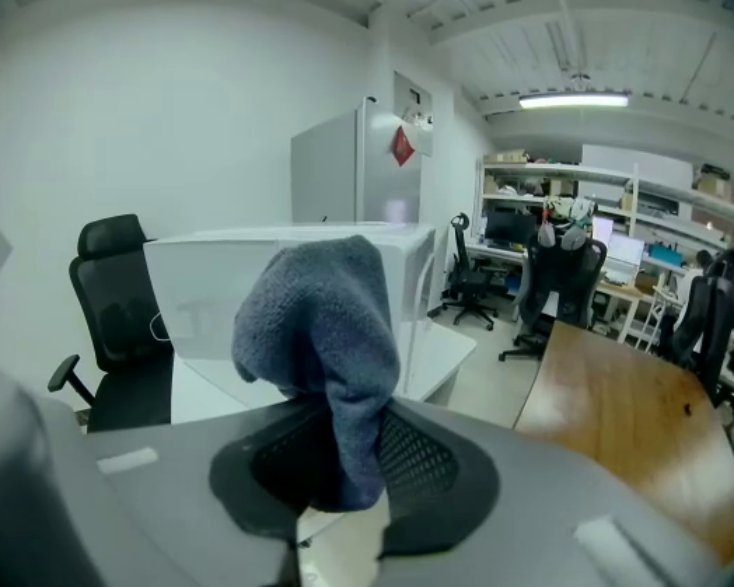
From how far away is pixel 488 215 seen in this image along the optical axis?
7.956 feet

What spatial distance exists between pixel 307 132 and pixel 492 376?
77.52 inches

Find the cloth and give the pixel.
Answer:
[324,343]

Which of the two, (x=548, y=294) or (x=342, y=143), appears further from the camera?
(x=548, y=294)

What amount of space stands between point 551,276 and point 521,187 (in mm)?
2450

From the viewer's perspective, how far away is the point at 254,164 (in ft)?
3.257

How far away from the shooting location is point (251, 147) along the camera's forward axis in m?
0.949

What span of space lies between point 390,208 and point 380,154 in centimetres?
24.0

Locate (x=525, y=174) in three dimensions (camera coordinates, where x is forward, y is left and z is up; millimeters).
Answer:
(2303, -2225, 1654)

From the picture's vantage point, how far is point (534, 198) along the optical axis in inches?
82.76

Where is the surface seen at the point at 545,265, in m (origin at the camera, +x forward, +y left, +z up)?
(1.105, -1.136, 0.175)

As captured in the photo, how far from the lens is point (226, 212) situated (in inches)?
38.67

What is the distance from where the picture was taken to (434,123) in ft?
4.838

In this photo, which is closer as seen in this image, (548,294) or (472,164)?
(548,294)

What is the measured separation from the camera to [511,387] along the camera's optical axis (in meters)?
1.286

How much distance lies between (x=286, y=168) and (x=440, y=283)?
1.772 meters

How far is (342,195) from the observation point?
0.856 m

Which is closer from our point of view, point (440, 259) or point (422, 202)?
point (422, 202)
